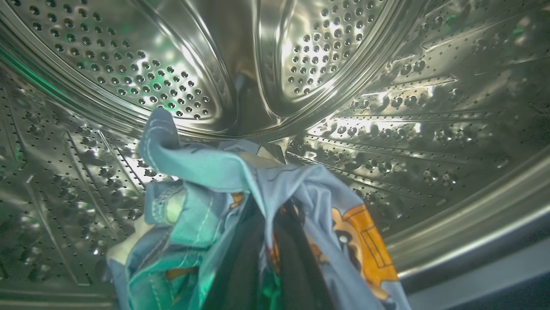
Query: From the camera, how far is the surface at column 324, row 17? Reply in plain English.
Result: 25.6 cm or so.
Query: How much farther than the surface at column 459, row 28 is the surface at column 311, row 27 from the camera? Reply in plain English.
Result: Roughly 5.9 cm.
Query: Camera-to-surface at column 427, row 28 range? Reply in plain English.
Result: It's 22.3 cm away.
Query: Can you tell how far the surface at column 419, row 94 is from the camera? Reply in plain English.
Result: The surface at column 419, row 94 sits about 23.0 cm away.
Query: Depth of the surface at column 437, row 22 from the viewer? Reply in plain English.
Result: Looks like 21.4 cm.
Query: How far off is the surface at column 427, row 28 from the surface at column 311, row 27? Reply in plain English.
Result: Straight line: 12.8 cm.
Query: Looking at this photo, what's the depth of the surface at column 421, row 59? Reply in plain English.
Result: I'd say 23.3 cm.
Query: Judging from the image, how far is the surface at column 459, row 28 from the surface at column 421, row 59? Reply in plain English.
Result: Looks like 4.3 cm.
